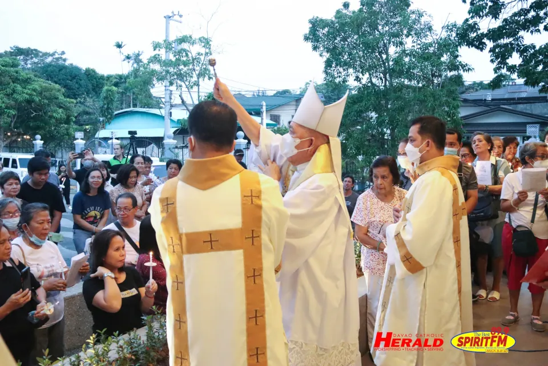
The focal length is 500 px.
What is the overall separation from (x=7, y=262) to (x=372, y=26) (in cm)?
954

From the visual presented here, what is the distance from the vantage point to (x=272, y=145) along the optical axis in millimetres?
3400

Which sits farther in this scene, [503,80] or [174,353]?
[503,80]

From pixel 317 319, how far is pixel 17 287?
1895 mm

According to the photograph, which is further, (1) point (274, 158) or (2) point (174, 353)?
(1) point (274, 158)

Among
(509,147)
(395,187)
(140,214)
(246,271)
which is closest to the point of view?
(246,271)

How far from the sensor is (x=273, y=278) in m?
2.37

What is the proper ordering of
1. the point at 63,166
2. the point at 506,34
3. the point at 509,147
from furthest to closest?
the point at 63,166 → the point at 506,34 → the point at 509,147

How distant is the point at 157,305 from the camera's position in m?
3.78

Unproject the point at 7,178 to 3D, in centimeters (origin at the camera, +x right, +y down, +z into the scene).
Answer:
(-275, -4, 514)

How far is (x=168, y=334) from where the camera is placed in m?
2.38

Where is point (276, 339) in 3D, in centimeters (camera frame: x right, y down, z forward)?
(1, 74, 235)

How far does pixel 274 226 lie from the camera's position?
92.7 inches

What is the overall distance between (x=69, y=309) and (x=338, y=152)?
2753 mm

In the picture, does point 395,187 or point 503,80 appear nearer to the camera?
point 395,187

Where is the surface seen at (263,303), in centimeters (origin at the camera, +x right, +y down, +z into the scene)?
(-5, 56, 232)

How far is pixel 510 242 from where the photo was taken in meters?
5.13

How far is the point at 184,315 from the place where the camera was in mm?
2291

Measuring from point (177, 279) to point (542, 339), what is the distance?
152 inches

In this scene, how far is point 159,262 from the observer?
4012mm

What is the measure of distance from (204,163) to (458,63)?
9850 millimetres

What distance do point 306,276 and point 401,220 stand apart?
3.01 feet

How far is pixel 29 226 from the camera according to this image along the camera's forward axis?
3721mm
